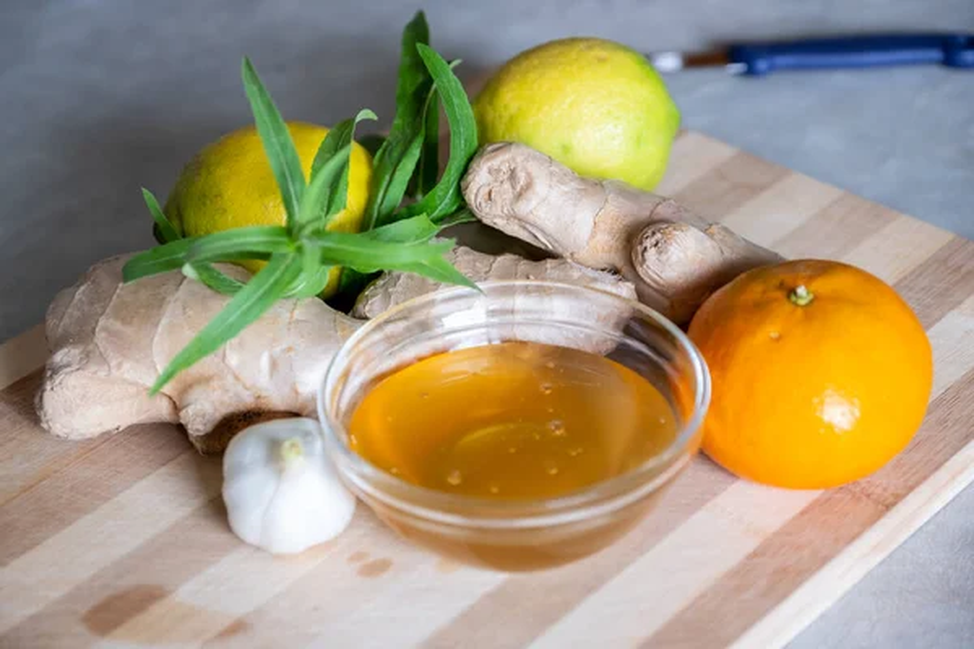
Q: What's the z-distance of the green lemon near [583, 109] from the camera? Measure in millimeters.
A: Approximately 721 mm.
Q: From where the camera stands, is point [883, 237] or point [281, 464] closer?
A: Point [281, 464].
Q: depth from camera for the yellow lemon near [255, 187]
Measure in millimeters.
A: Approximately 680 mm.
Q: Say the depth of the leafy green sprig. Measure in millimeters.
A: Approximately 643 mm.
